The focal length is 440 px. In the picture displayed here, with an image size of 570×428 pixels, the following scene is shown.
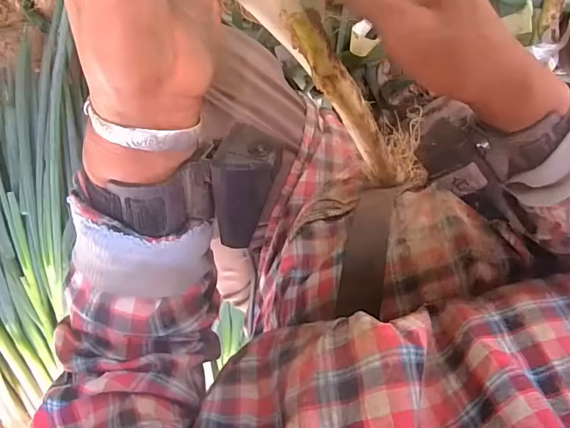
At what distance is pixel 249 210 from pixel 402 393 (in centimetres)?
11.5

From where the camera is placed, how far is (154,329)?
0.24 m

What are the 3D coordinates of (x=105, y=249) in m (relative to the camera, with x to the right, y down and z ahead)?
(-0.090, 0.021, 0.209)

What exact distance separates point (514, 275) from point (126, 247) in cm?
23.7

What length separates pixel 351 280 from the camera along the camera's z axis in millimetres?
308

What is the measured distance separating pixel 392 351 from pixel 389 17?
15.1cm

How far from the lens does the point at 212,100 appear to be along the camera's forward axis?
375 millimetres

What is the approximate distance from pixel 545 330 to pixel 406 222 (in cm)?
15.8

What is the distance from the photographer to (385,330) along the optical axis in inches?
7.89

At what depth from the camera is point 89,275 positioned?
9.00 inches

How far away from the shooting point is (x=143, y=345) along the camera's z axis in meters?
0.25

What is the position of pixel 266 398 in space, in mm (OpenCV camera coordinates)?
(-11, 105, 233)

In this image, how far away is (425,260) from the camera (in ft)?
0.98

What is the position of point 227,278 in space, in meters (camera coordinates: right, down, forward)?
(-0.062, 0.070, 0.468)

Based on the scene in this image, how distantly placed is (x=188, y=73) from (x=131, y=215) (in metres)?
0.07

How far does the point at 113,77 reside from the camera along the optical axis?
0.16 meters

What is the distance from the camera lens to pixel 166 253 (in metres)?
0.22
